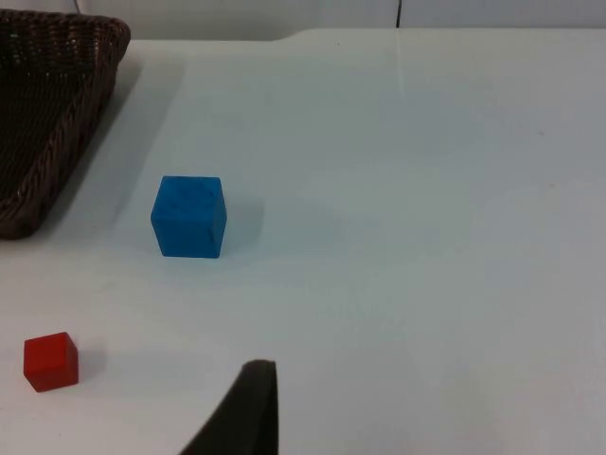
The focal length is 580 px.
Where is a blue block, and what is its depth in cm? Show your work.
Position in the image: (190, 216)
Edges: (188, 176), (188, 257)
Size in pixels = 257 - 176 = 81 px
Real size ≈ 6.9 cm
Distance from the camera = focal length × real size / size in pixels = 580 × 6.9 / 81 = 49.4 cm
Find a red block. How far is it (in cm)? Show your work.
Position in the image: (50, 360)
Edges: (45, 335), (56, 387)
Size in pixels = √((56 - 45)² + (387 - 335)²) = 53 px
Real size ≈ 3.8 cm
Distance from the camera = focal length × real size / size in pixels = 580 × 3.8 / 53 = 41.6 cm
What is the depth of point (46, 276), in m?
0.49
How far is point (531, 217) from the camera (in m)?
0.53
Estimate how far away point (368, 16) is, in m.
0.72
